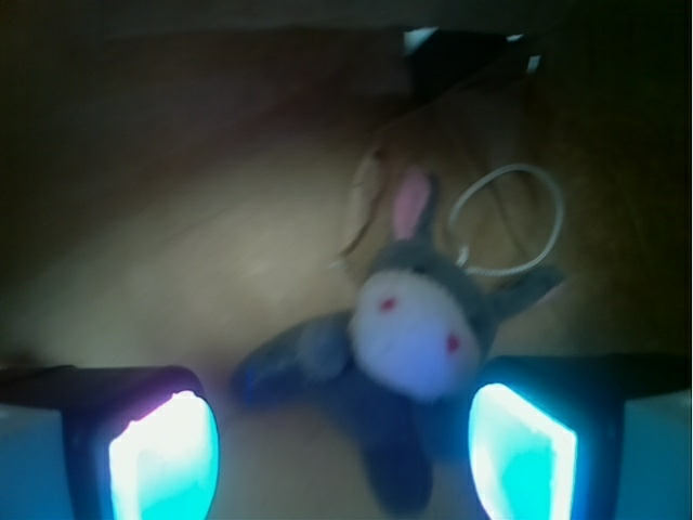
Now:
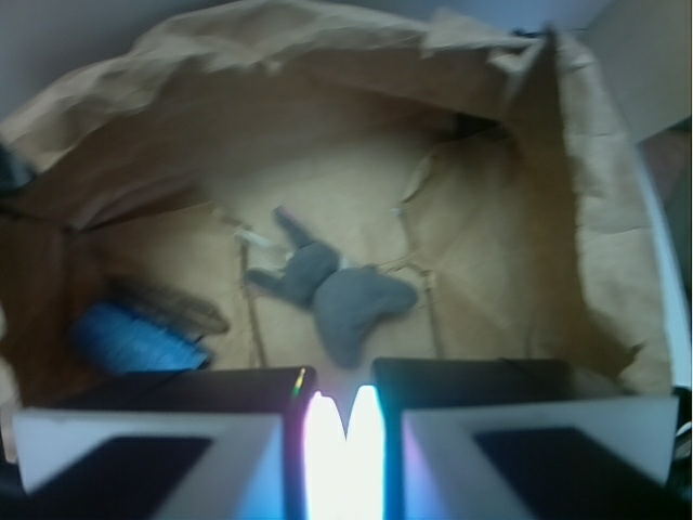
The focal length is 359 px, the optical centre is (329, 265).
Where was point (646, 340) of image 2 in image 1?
out of view
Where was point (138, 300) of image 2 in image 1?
out of view
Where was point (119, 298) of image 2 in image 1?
out of view
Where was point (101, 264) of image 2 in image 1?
out of view
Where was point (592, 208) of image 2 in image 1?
out of view
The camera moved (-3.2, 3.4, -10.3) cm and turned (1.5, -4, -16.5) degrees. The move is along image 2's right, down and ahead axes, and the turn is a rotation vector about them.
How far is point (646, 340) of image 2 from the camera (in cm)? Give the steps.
Same point in image 1: out of view, so can't triangulate
Depth by eye ≈ 9.9 cm
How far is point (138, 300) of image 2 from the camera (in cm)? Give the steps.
Same point in image 1: out of view, so can't triangulate
Depth by eye ≈ 20.5 cm
